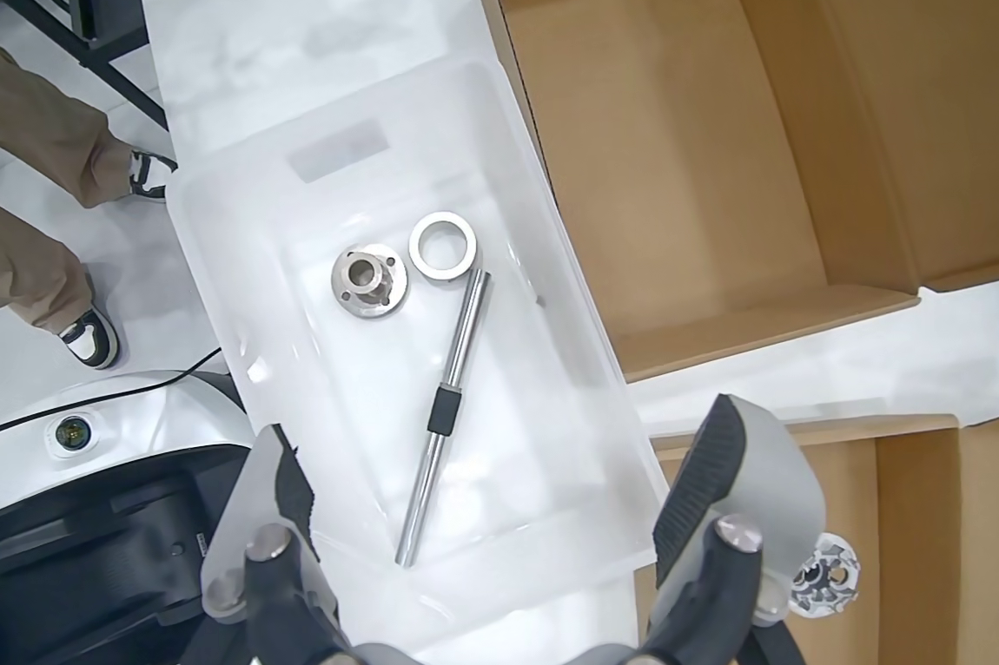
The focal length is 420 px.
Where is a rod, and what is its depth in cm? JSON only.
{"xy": [450, 374], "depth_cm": 30.9}
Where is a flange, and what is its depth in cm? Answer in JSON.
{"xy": [372, 279], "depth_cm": 30.4}
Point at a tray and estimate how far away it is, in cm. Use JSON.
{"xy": [578, 296], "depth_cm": 23.4}
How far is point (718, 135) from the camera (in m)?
0.314
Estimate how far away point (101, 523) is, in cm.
57.0
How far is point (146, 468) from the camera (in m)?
0.574
